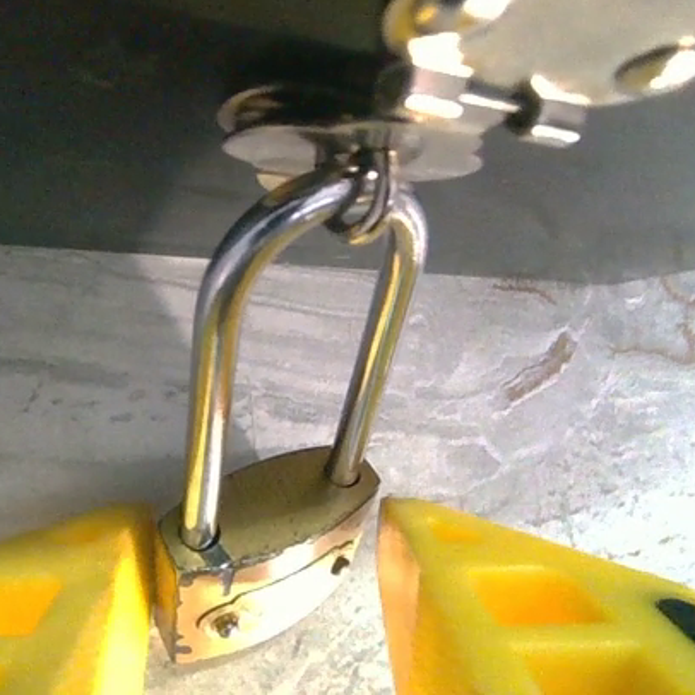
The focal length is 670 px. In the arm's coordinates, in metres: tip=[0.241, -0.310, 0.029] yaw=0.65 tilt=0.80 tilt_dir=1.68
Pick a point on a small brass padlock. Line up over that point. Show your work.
Small brass padlock: at (254, 553)
Going straight down, the gripper lands at: (262, 537)
Gap right in the picture ≈ -0.008 m
Gap up in the picture ≈ 0.001 m
Picture right, in the arm's axes = (cos(yaw), sin(yaw)) = (cos(0.65), sin(0.65)) = (0.796, 0.605)
Picture up, in the arm's axes = (-sin(yaw), cos(yaw)) = (-0.605, 0.796)
Move = gap right × picture right + gap up × picture up = -0.008 × (0.796, 0.605) + 0.001 × (-0.605, 0.796) = (-0.007, -0.004) m
Goal = tip + move = (0.241, -0.310) + (-0.007, -0.004) = (0.234, -0.314) m
Length of the move = √((-0.007)² + (-0.004)²) = 0.008 m
Lined up to begin with (within 0.02 m)? 0.008 < 0.02, so yes
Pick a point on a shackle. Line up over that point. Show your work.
Shackle: at (319, 197)
Going straight down, the gripper lands at: (262, 537)
Gap right in the picture ≈ -0.017 m, after correcting for the viewing angle (in raw pixels, the point is right of the landing spot)
Gap up in the picture ≈ 0.033 m
Picture right, in the arm's axes = (cos(yaw), sin(yaw)) = (cos(0.65), sin(0.65)) = (0.796, 0.605)
Picture up, in the arm's axes = (-sin(yaw), cos(yaw)) = (-0.605, 0.796)
Move = gap right × picture right + gap up × picture up = -0.017 × (0.796, 0.605) + 0.033 × (-0.605, 0.796) = (-0.033, 0.016) m
Goal = tip + move = (0.241, -0.310) + (-0.033, 0.016) = (0.208, -0.294) m
Length of the move = √((-0.033)² + 0.016²) = 0.037 m
Lined up to begin with (within 0.02 m)? 0.037 ≥ 0.02, so no
